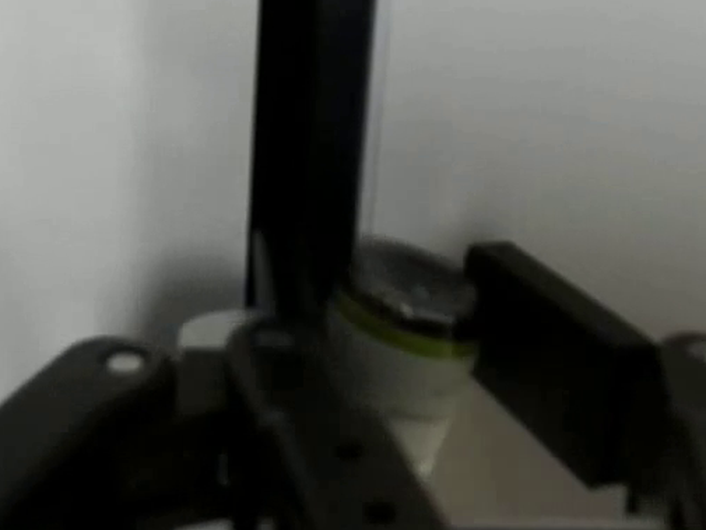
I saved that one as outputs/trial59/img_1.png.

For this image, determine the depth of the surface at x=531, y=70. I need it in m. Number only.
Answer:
0.159
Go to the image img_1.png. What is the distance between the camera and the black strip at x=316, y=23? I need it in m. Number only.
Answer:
0.153
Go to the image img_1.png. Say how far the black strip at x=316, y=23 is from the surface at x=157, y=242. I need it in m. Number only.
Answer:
0.047
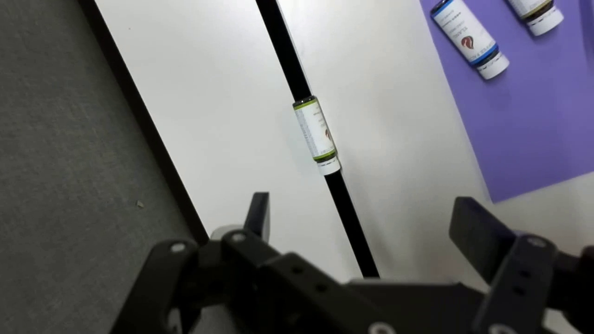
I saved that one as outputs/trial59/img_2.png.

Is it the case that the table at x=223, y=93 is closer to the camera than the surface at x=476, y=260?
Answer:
No
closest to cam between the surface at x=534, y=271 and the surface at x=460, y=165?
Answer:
surface at x=534, y=271
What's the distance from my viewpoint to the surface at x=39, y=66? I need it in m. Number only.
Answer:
0.294
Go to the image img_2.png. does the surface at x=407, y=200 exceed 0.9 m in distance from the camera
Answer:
No
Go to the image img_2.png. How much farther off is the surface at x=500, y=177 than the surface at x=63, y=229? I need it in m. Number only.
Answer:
0.061
